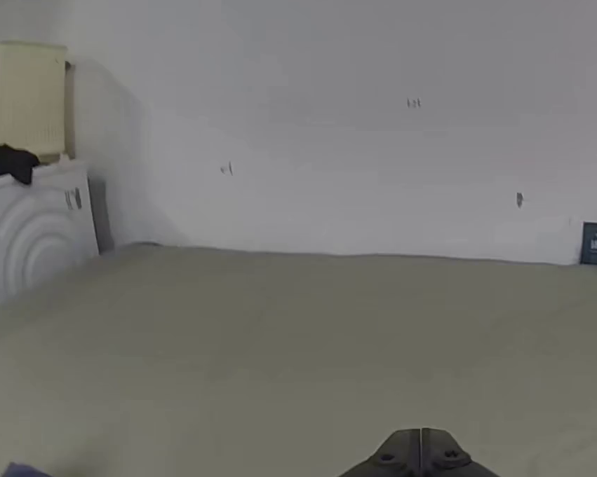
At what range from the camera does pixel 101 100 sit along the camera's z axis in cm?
155.1

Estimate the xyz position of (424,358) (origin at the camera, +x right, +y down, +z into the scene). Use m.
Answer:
(0.197, 0.196, 0.598)

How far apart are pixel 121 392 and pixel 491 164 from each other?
43.51 inches

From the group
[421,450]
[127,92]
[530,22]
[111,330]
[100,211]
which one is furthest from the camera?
[100,211]

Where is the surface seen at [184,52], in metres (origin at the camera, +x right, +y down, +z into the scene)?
(-0.455, -0.670, 1.367)

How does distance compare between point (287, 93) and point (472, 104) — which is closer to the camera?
point (472, 104)

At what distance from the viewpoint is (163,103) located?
1445 mm

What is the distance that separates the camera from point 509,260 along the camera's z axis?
1132 millimetres

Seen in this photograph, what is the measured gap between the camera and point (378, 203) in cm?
124.1

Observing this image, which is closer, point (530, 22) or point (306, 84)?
point (530, 22)

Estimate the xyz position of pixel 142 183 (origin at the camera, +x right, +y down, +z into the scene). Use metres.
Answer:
(-0.635, -0.218, 1.558)

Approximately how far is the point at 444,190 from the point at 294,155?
495 millimetres

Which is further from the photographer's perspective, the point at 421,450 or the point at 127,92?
the point at 127,92

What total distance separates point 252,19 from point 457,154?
825 millimetres

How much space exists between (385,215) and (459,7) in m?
0.699

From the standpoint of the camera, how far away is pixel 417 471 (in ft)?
0.261

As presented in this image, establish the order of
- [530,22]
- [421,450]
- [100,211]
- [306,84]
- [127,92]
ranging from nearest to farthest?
[421,450]
[530,22]
[306,84]
[127,92]
[100,211]

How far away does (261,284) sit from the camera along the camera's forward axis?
1.004 metres

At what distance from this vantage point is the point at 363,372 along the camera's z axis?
58.5cm

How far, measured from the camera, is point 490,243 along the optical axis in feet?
3.750

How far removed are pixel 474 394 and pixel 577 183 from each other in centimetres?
88.6

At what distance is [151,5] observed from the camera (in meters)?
1.377

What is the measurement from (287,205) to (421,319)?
726 millimetres
